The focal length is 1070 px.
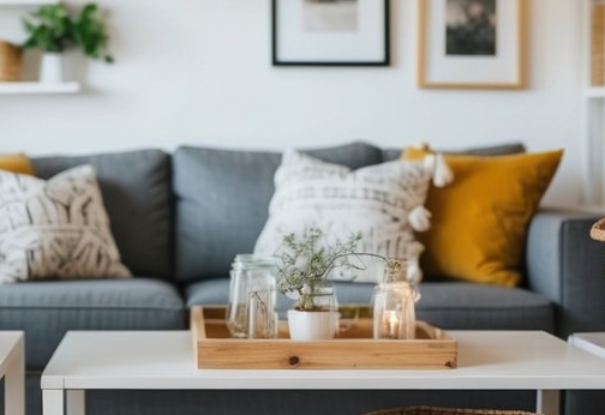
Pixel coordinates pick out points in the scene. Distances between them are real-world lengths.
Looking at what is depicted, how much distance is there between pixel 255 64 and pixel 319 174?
0.73 meters

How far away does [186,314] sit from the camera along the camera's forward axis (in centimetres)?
281

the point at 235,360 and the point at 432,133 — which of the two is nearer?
the point at 235,360

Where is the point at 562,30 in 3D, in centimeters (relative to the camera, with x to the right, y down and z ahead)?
(90, -62, 395)

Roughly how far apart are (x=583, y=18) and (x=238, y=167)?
1388 millimetres

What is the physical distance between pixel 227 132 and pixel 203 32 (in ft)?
1.17

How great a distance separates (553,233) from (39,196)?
4.68 ft

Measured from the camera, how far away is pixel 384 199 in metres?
3.08

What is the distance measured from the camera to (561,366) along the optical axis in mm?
2045

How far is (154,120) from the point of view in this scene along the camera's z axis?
3715mm

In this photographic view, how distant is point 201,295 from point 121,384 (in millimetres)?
1064

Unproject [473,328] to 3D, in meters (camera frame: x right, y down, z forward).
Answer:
(0.44, 0.31, 2.86)

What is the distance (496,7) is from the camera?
12.7ft

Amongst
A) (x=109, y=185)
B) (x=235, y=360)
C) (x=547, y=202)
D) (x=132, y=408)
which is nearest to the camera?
(x=235, y=360)

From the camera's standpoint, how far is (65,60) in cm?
365

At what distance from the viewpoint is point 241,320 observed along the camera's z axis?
2.10m

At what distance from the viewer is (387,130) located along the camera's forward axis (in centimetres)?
383

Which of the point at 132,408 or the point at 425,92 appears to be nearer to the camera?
the point at 132,408

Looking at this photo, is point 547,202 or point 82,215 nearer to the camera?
point 82,215

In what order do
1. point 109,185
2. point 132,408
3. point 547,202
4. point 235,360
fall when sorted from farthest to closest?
point 547,202
point 109,185
point 132,408
point 235,360

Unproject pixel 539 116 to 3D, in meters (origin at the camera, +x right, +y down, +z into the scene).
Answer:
(0.82, -0.32, 3.94)

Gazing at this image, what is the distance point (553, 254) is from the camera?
9.77 feet

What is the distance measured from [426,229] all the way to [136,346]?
4.04 feet
